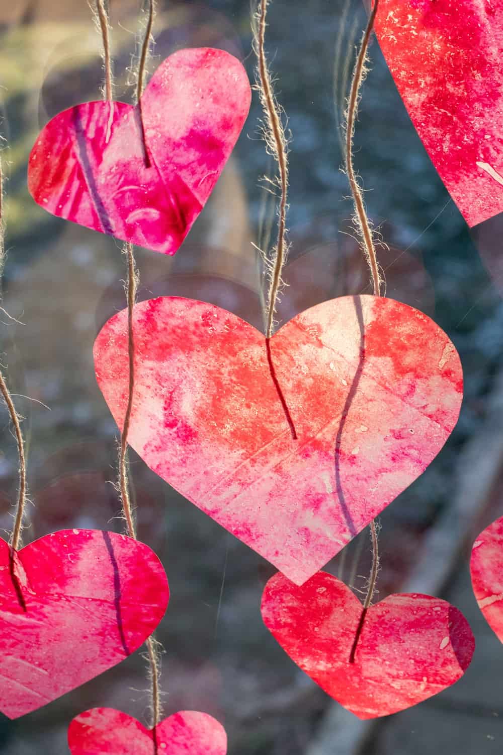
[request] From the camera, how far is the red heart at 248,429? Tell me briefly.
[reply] 254 mm or so.
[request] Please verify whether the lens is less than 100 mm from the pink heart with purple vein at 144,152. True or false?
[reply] False.
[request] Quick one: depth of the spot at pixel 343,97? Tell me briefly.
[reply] Around 248 mm.
